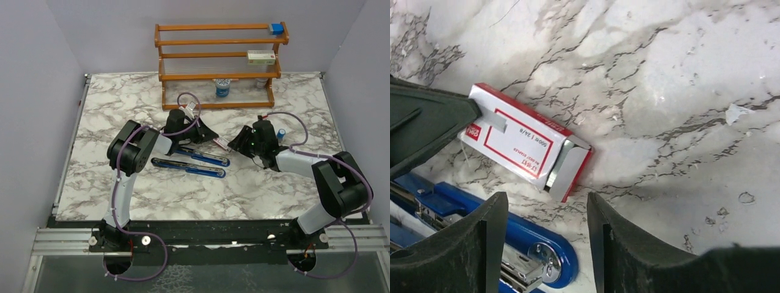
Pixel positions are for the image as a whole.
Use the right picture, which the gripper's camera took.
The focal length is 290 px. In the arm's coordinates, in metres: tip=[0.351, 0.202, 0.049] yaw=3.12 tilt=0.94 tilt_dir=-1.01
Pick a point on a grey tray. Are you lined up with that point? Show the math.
Grey tray: pixel (559, 167)
Where the gripper would land, going straight down: (584, 187)
Offset right in the image ≈ -0.008 m
Offset up in the image ≈ 0.014 m
Image right, in the arm's axes = (cos(yaw), sin(yaw)) = (cos(3.12), sin(3.12)) = (-1.000, 0.022)
Image up, in the arm's axes = (-sin(yaw), cos(yaw)) = (-0.022, -1.000)
Move = offset right × image right + offset up × image up = -0.008 × (-1.000, 0.022) + 0.014 × (-0.022, -1.000) = (0.008, -0.014) m
Target = tip + move = (0.351, 0.202) + (0.008, -0.014) = (0.359, 0.188) m
Length of the move = √(0.008² + (-0.014)²) = 0.016 m
Lined up (within 0.02 m)? 0.016 < 0.02, so yes
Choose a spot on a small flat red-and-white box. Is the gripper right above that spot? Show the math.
Small flat red-and-white box: pixel (518, 140)
Where the gripper would land, going straight down: (584, 187)
Offset right in the image ≈ -0.034 m
Offset up in the image ≈ 0.028 m
Image right, in the arm's axes = (cos(yaw), sin(yaw)) = (cos(3.12), sin(3.12)) = (-1.000, 0.022)
Image up, in the arm's axes = (-sin(yaw), cos(yaw)) = (-0.022, -1.000)
Move = offset right × image right + offset up × image up = -0.034 × (-1.000, 0.022) + 0.028 × (-0.022, -1.000) = (0.033, -0.029) m
Target = tip + move = (0.351, 0.202) + (0.033, -0.029) = (0.384, 0.173) m
Length of the move = √(0.033² + (-0.029)²) = 0.044 m
Lined up (within 0.02 m)? 0.044 ≥ 0.02, so no
